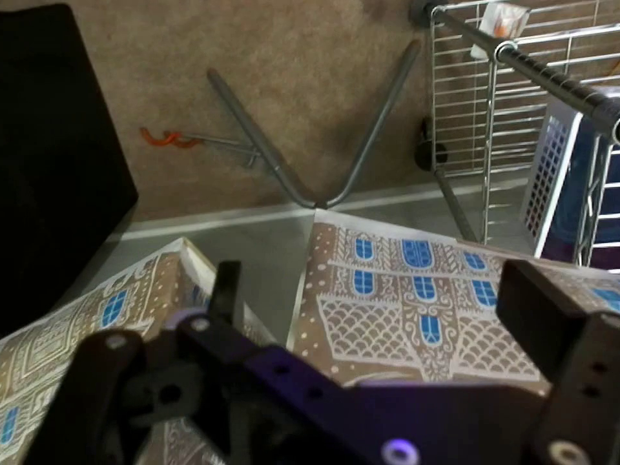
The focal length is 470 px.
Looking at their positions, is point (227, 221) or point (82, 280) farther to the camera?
point (227, 221)

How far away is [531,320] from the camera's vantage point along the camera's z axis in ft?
0.472

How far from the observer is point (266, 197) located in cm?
152.3

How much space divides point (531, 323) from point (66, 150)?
1.231 metres

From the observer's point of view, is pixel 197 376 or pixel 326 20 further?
pixel 326 20

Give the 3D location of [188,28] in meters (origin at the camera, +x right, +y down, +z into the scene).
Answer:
(-0.330, -0.554, 1.268)

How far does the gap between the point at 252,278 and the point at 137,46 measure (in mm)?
717

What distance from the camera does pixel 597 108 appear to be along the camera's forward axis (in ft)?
1.321

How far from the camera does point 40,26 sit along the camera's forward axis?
108.5 centimetres

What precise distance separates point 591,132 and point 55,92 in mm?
1118

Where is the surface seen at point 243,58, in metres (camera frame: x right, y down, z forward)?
(-0.184, -0.481, 1.302)

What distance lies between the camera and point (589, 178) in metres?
0.431

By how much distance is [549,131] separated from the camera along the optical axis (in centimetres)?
64.2

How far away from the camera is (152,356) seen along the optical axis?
0.361 ft

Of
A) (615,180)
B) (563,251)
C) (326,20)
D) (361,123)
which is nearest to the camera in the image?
(615,180)

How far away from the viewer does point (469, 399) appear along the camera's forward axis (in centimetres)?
9.6

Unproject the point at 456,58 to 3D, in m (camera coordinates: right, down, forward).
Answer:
(0.385, -0.459, 1.273)

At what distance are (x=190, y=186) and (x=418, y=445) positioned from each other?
4.922 ft

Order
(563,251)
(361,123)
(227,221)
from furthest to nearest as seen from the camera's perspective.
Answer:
(227,221), (361,123), (563,251)

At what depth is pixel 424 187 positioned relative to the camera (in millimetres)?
1478

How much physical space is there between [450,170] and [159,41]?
91.0cm

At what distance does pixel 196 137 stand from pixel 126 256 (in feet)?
1.356

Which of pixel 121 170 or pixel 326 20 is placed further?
pixel 121 170
